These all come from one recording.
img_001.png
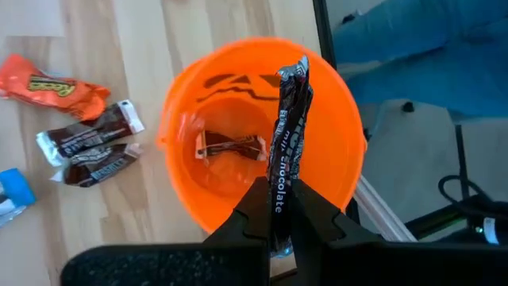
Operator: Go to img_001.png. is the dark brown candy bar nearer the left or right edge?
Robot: Left
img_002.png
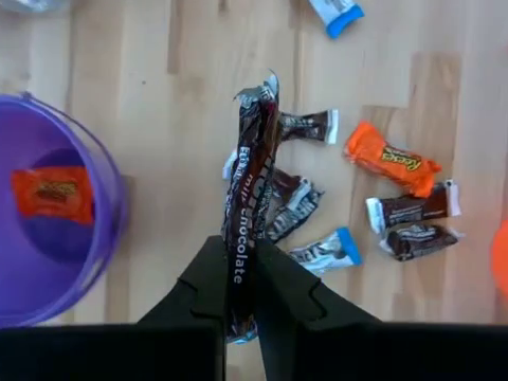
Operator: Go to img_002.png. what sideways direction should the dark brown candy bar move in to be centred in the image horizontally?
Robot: Left
